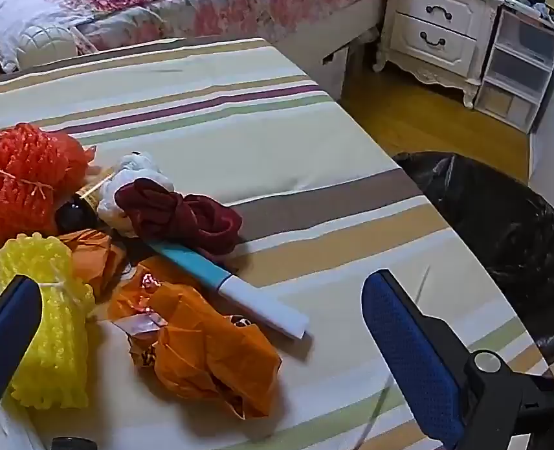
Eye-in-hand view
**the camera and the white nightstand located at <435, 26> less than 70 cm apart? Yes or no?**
no

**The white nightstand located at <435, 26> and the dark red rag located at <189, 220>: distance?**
About 176.6 cm, straight-line.

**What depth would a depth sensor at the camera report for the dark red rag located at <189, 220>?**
About 20.1 cm from the camera.

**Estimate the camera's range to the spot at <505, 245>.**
42.9 cm or so.

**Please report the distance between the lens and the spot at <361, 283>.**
21.8 cm.

